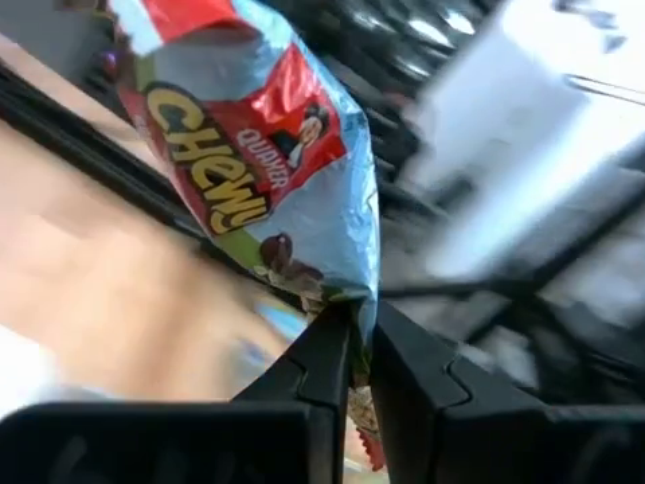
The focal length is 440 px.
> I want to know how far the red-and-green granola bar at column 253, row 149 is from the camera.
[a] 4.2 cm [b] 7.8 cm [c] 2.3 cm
[b] 7.8 cm
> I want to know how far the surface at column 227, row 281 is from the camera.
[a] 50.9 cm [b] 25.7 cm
[a] 50.9 cm
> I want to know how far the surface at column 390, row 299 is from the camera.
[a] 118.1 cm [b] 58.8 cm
[b] 58.8 cm
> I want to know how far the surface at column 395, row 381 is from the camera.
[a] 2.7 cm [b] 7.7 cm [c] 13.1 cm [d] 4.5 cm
[b] 7.7 cm
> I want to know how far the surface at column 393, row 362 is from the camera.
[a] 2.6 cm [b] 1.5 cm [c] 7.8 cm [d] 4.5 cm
[c] 7.8 cm
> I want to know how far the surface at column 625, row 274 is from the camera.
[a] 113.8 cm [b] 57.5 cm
[b] 57.5 cm
